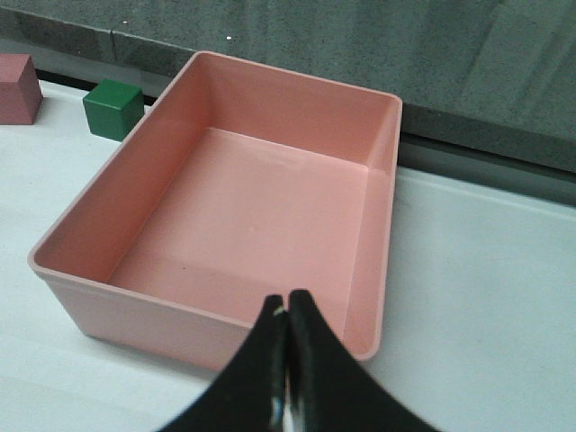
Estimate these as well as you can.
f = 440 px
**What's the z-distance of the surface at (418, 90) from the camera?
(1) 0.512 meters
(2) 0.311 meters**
(1) 0.512 meters

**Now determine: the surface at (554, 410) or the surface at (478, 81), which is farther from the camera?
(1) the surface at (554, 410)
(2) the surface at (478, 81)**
(2) the surface at (478, 81)

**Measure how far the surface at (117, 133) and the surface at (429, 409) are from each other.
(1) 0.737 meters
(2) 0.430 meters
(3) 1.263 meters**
(2) 0.430 meters

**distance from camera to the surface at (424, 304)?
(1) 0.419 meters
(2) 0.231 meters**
(1) 0.419 meters

